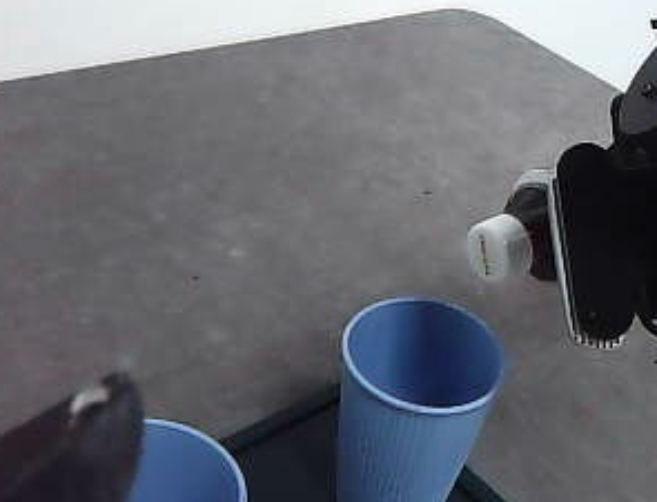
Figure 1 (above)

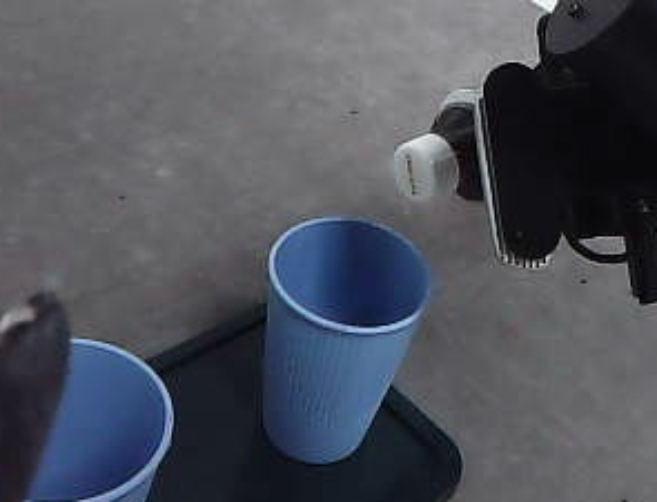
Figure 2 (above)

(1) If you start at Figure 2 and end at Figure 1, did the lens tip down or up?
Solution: Up
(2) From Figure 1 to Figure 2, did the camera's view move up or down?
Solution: Down
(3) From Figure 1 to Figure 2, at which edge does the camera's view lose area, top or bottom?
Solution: Top
